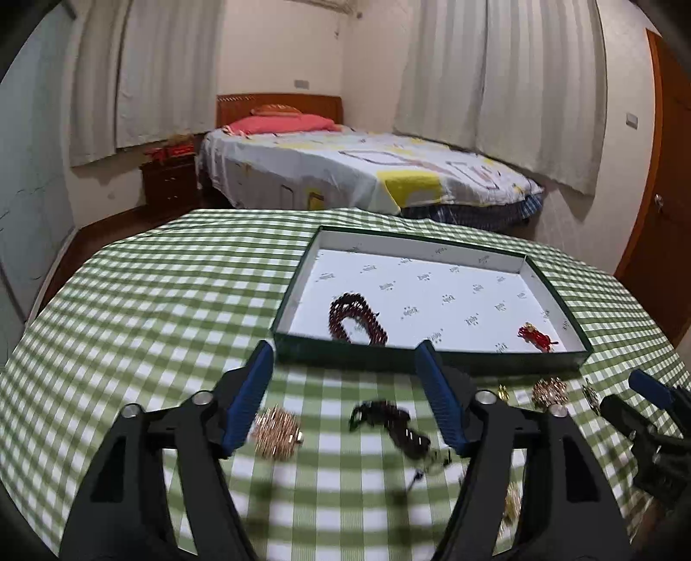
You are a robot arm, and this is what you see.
What's the camera-distance offset of the point at (416, 174) beyond the point at (428, 330) (centimeters)? Return JSON.
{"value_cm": 36.0}
For this image, determine the depth of the point at (399, 75). Give it in centimeters. Return JSON.
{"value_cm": 183.6}
The point at (202, 318) closer than the point at (285, 180)? Return JSON.
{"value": true}
